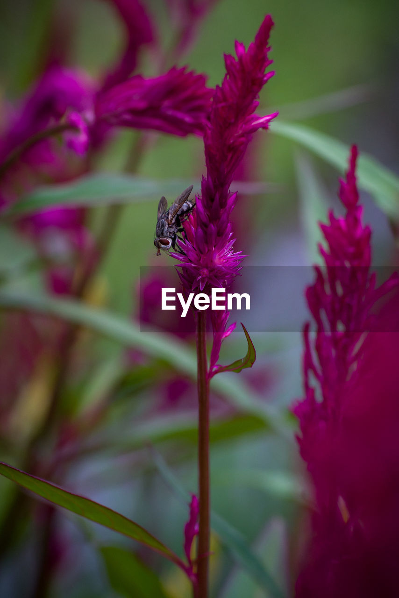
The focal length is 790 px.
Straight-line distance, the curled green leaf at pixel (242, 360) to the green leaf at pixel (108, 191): 6.0 cm.
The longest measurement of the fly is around 1.0 cm.
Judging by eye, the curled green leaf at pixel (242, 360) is 9.7 cm from the camera.
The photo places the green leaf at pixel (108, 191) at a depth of 14.6 cm.
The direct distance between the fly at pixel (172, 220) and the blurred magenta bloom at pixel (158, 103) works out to 2.3 cm.
